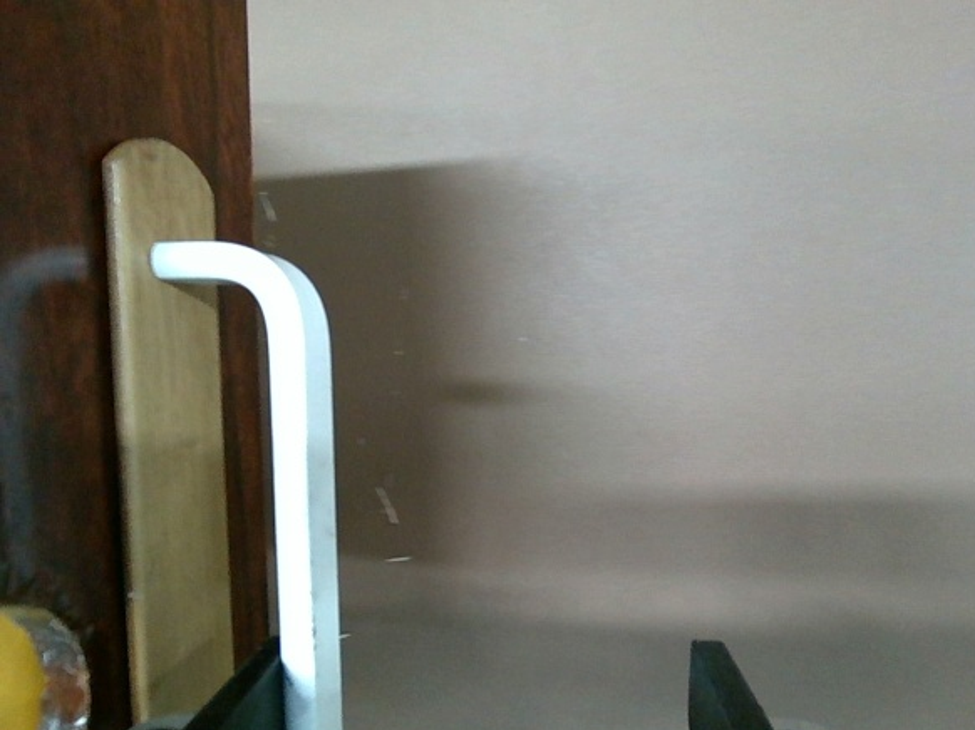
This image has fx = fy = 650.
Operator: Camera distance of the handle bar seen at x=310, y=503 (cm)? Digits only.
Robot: 12.5
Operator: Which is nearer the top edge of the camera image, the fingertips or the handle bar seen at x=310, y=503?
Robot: the handle bar seen at x=310, y=503
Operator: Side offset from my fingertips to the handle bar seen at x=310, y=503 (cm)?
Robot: left 3.4
